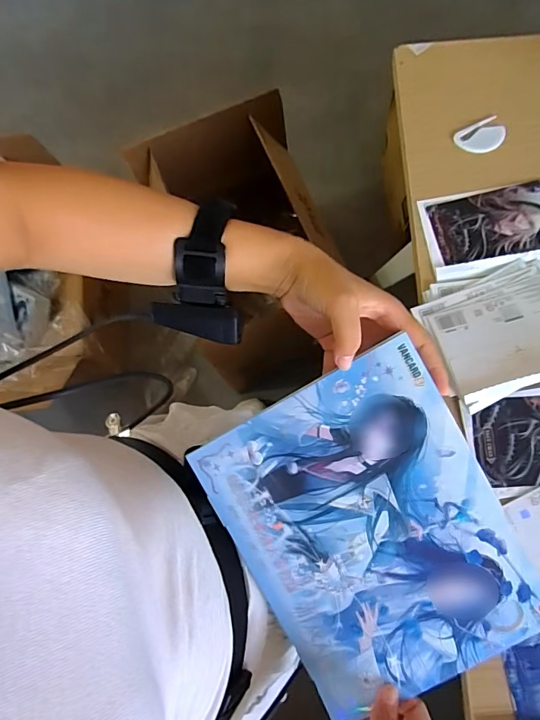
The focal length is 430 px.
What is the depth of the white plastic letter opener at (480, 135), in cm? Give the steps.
Edges: (459, 149), (506, 126)
Real size ≈ 7.3 cm
Apparent size = √((506 − 459)² + (149 − 126)²) = 52 px
Depth = focal length × real size / apparent size = 430 × 7.3 / 52 = 60.4 cm
